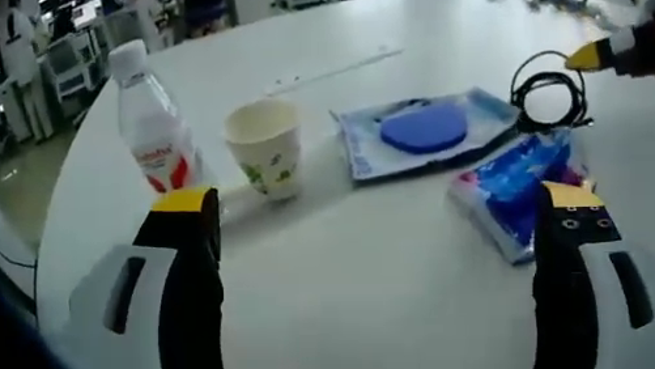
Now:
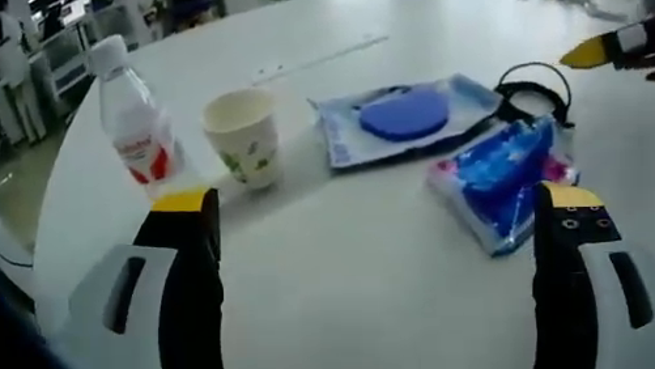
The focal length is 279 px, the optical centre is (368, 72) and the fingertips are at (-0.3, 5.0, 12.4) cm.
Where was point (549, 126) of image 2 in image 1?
[566, 138]
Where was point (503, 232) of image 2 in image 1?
[524, 241]
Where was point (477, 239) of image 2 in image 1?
[499, 249]
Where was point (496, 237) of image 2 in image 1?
[517, 247]
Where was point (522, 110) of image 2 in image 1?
[538, 122]
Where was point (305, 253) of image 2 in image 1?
[327, 264]
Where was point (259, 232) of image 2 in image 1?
[279, 243]
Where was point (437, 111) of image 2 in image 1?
[456, 124]
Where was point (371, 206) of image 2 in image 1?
[394, 217]
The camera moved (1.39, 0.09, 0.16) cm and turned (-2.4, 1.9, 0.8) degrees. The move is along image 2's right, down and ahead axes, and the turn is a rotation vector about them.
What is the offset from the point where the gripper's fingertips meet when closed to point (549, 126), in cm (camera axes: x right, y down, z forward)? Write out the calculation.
In image 1: (566, 138)
Lens distortion: too large to triangulate
Depth by eye ≈ 22.6 cm
Right of the camera ≈ 17.6 cm
Down from the camera ≈ 5.2 cm
From the fingertips = (right, down, depth) - fingertips = (17.6, 5.2, 22.6) - (-0.3, 5.0, 12.4) = (17.9, 0.2, 10.2) cm
Would closing now pinch that exact spot? no
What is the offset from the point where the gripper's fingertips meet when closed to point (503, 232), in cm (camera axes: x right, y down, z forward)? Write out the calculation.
In image 1: (524, 241)
Lens distortion: too large to triangulate
Depth by eye ≈ 17.2 cm
Right of the camera ≈ 10.5 cm
Down from the camera ≈ 12.4 cm
From the fingertips = (right, down, depth) - fingertips = (10.5, 12.4, 17.2) - (-0.3, 5.0, 12.4) = (10.8, 7.4, 4.8) cm
Would closing now pinch that exact spot? no
